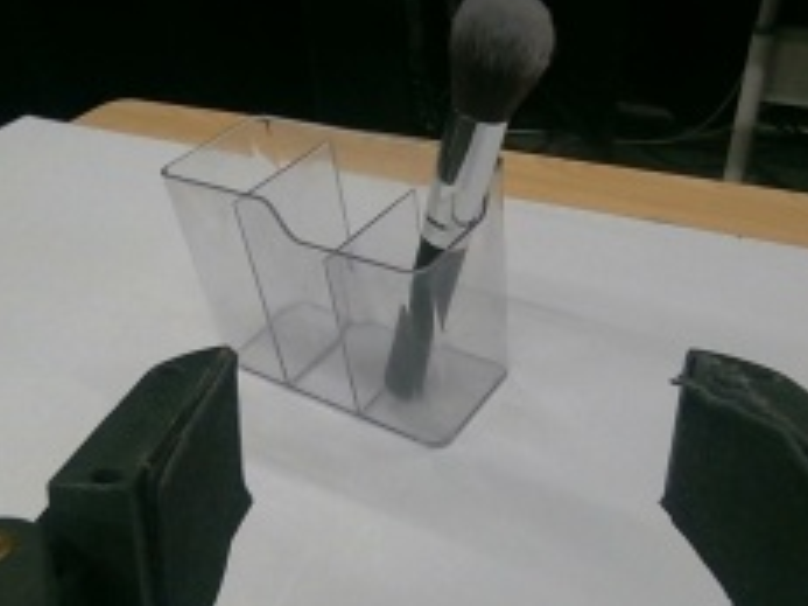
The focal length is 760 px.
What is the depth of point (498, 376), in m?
0.33
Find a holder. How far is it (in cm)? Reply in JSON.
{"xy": [369, 327], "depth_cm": 28.3}
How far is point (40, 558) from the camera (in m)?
0.07
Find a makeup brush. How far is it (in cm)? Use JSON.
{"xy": [505, 22], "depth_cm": 22.0}
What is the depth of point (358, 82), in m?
1.59
